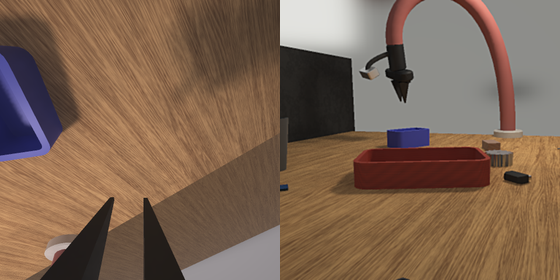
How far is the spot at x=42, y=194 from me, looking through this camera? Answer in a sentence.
Along the camera's viewing axis, the spot at x=42, y=194 is 25.1 centimetres out.
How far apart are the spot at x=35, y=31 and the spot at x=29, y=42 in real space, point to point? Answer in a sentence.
The vector from the spot at x=35, y=31 to the spot at x=29, y=42 has a length of 1.3 centimetres.
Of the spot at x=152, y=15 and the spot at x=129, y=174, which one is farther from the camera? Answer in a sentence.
Looking at the spot at x=129, y=174 and the spot at x=152, y=15, the one further back is the spot at x=129, y=174.
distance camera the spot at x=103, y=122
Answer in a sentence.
Measured from the camera, the spot at x=103, y=122 is 19.9 centimetres away.
